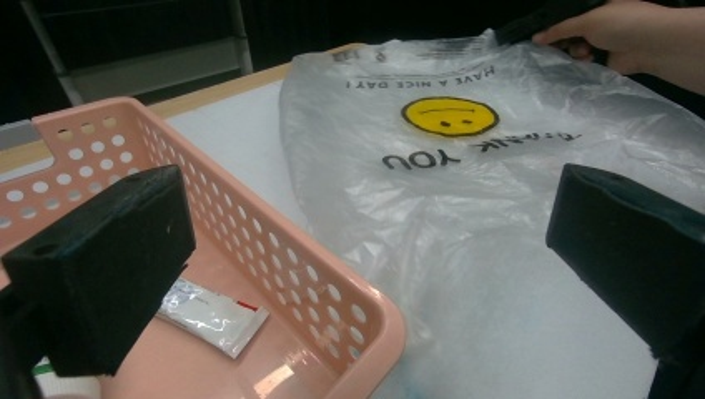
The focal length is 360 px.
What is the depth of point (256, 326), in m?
0.214
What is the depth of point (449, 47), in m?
0.515
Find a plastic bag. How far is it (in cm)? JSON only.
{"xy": [424, 200], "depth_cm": 31.5}
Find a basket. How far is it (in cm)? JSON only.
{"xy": [325, 349], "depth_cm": 19.4}
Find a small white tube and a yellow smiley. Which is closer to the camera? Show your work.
Small white tube: pixel (218, 320), depth ≈ 21.2 cm
Yellow smiley: pixel (451, 117), depth ≈ 42.4 cm
Depths: 21.2 < 42.4
Closer to the camera: small white tube
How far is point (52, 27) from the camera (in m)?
1.241
